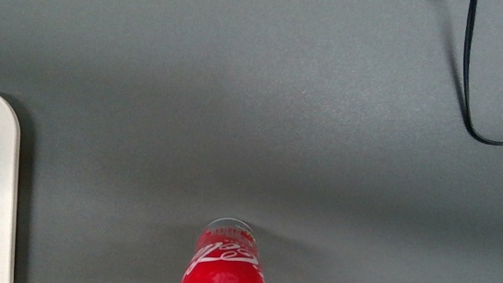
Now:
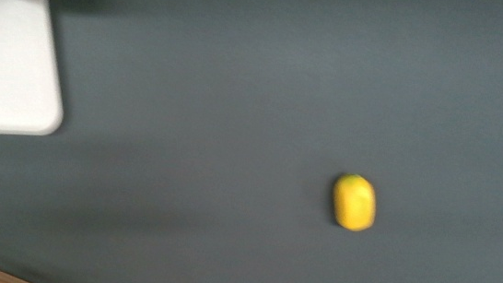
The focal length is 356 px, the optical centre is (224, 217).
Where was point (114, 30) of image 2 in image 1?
[96, 264]
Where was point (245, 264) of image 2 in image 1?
out of view
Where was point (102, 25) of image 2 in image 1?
[82, 256]
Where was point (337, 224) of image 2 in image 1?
out of view
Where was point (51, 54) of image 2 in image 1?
[10, 282]
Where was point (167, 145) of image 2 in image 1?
out of view
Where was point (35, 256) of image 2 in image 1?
out of view
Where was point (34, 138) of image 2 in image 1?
out of view
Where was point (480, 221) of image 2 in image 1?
out of view
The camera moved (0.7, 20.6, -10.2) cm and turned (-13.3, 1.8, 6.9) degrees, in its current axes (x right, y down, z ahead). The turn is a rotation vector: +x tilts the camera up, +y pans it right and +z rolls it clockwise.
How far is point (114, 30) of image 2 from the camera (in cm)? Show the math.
Same point in image 1: (96, 264)
Lens distortion: small
Without the rotation = (96, 264) rotated by (13.3, -1.8, -6.9) degrees = (86, 197)
Parallax in y = 197 − 30 = 167 px
Pixels from centre = 197 − 217 = -20 px
Depth = (focal length × move down − pixels from centre × move ahead) ÷ parallax = (356 × 20.6 − (-20) × (-10.2)) ÷ 167 = (7333.6 − 204) ÷ 167 = 7129.6 ÷ 167 = 42.7 cm
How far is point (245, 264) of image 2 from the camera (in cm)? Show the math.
Same point in image 1: out of view, so can't triangulate
Estimated depth ≈ 56.0 cm
